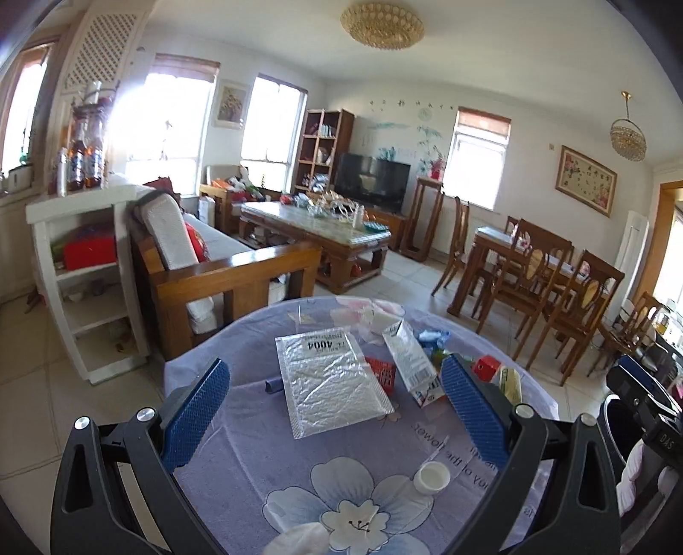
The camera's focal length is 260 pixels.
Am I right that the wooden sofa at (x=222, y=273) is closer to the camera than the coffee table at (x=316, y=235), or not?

yes

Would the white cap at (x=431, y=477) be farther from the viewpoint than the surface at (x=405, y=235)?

no

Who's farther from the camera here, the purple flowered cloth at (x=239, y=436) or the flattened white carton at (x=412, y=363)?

the flattened white carton

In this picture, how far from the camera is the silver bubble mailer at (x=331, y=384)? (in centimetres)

27.4 cm

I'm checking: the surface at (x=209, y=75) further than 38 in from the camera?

yes

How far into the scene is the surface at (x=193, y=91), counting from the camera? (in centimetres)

233.6 cm

